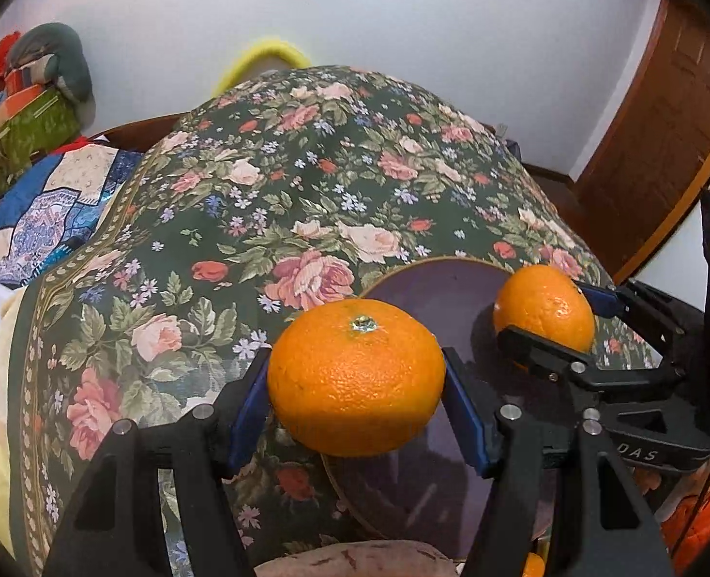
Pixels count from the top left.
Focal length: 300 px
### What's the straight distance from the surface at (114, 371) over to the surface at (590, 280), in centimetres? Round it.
Around 41 cm.

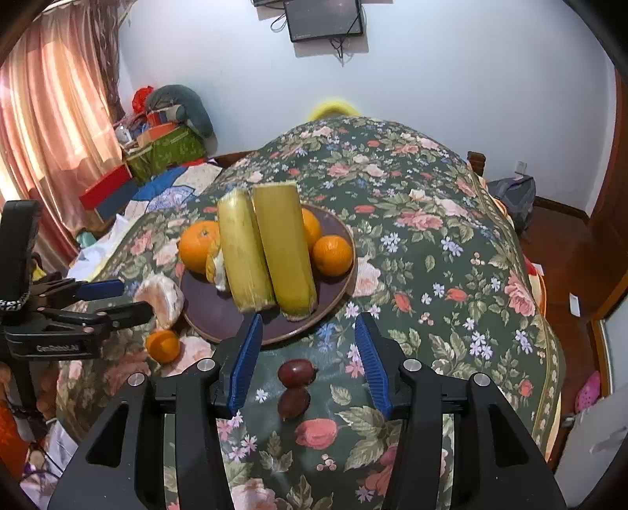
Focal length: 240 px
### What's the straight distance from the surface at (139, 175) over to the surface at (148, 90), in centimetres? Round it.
Around 74 cm.

